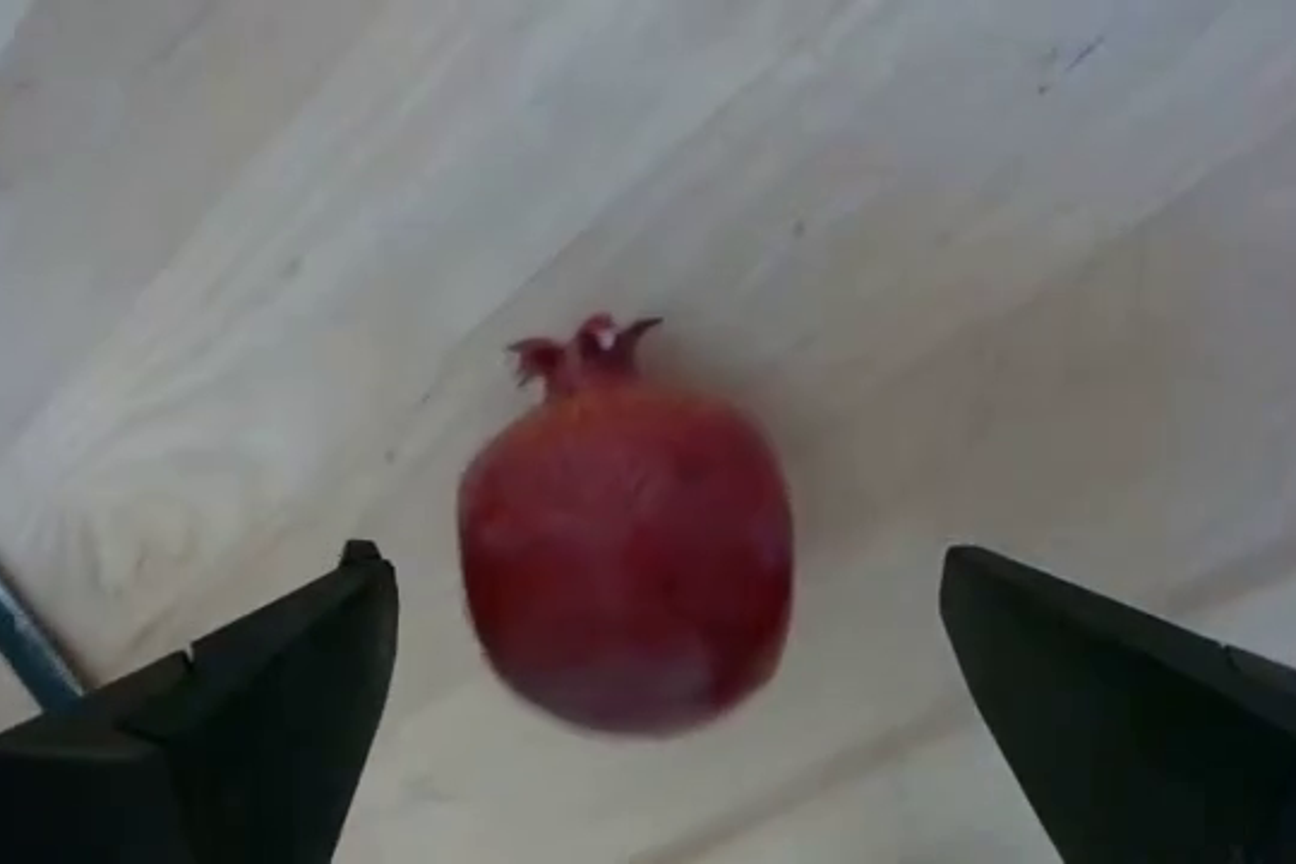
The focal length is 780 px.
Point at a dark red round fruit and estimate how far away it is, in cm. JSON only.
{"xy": [627, 517], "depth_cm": 9.0}
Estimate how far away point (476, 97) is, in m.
0.12
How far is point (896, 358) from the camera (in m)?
0.11
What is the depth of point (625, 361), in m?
0.12
